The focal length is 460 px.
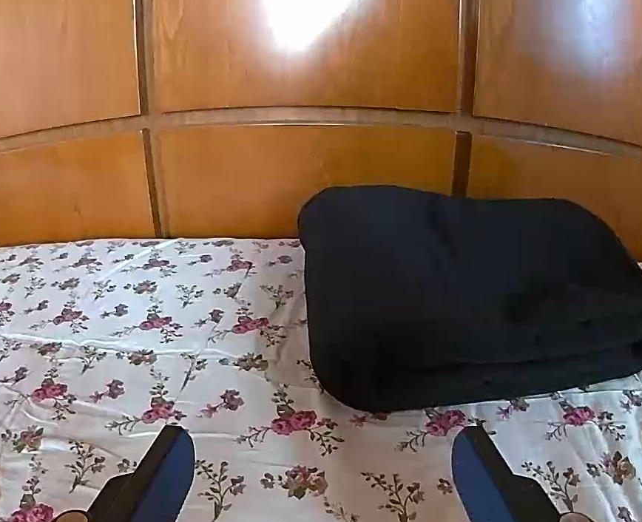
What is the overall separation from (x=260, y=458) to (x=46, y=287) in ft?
1.145

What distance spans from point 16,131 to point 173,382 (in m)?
0.509

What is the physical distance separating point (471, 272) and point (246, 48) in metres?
0.371

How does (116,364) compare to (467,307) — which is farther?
(116,364)

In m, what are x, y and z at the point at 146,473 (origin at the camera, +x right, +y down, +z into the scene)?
(-0.038, 0.045, 0.086)

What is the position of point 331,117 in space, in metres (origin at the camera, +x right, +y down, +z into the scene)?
(0.013, -0.174, 0.533)

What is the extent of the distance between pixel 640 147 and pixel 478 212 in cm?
32.1

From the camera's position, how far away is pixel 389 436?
27.0 cm

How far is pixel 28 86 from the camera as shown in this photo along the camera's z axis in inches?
20.61

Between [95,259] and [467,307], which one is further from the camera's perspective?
[95,259]

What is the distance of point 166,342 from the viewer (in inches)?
14.30

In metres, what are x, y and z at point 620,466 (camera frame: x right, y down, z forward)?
(0.194, 0.127, 0.225)

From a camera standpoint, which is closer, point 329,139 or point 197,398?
point 197,398

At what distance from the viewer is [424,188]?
556 mm

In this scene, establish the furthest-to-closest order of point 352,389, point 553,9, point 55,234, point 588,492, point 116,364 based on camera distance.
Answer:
point 55,234 → point 553,9 → point 116,364 → point 352,389 → point 588,492

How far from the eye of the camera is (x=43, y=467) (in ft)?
0.754

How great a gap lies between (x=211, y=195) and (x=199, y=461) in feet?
1.306

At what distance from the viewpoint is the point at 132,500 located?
76mm

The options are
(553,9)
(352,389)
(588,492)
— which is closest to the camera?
(588,492)

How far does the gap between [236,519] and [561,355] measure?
0.782ft

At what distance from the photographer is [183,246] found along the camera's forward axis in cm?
54.4

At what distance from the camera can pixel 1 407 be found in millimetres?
274

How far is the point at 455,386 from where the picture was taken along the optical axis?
0.943 feet
